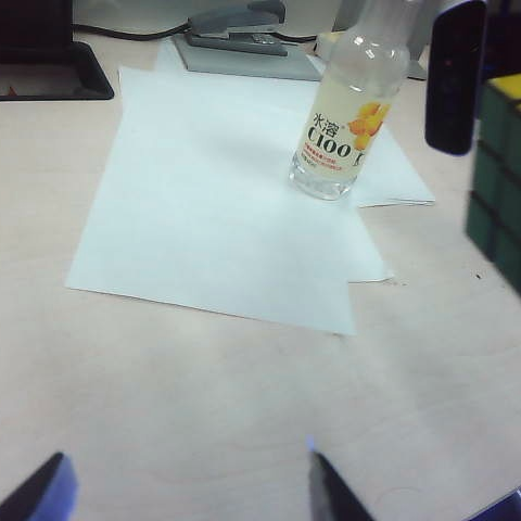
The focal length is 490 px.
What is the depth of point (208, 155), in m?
0.47
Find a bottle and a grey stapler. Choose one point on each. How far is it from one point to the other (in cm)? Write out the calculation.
Bottle: at (365, 73), depth ≈ 38.6 cm
Grey stapler: at (238, 27), depth ≈ 61.8 cm
Offset in the image plane ≈ 17.6 cm
Depth offset = 61.8 − 38.6 = 23.2 cm
Straight-line distance = √(offset in the image plane² + depth offset²) = √(17.6² + 23.2²) = 29.1 cm
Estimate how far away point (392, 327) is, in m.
0.38
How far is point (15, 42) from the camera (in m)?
0.52
